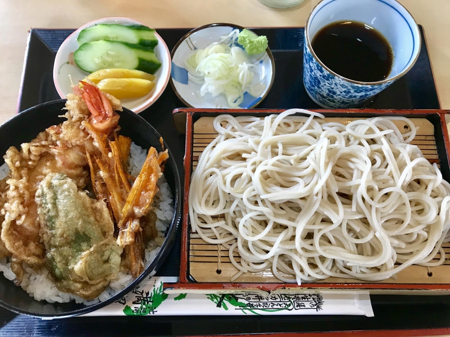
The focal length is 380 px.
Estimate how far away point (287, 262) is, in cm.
26.6
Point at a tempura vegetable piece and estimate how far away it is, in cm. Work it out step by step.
Pixel: (77, 237)
Endpoints: (52, 173), (97, 295)
Span in the image = sqrt((97 - 52)^2 + (295 - 173)^2) = 130 px
Physical span ≈ 8.2 cm
Distance from the camera = focal length * physical span / span in the image = 380 * 8.2 / 130 = 24.0 cm
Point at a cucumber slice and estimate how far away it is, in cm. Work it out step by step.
Pixel: (115, 56)
Endpoints: (73, 53), (160, 63)
Span in the image = sqrt((160 - 73)^2 + (63 - 53)^2) = 88 px
Physical span ≈ 7.5 cm
Distance from the camera = focal length * physical span / span in the image = 380 * 7.5 / 88 = 32.4 cm
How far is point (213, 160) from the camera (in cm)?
28.2
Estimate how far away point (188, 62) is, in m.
0.342
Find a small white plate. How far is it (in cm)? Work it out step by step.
Pixel: (78, 74)
Endpoints: (55, 59), (169, 75)
Span in the image = sqrt((169 - 55)^2 + (75 - 59)^2) = 115 px
Physical span ≈ 10.1 cm
Distance from the camera = focal length * physical span / span in the image = 380 * 10.1 / 115 = 33.4 cm
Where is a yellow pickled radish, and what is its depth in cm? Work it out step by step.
Pixel: (119, 75)
Endpoints: (86, 78), (154, 75)
Span in the image = sqrt((154 - 86)^2 + (78 - 75)^2) = 68 px
Physical span ≈ 5.6 cm
Distance from the camera = focal length * physical span / span in the image = 380 * 5.6 / 68 = 31.3 cm
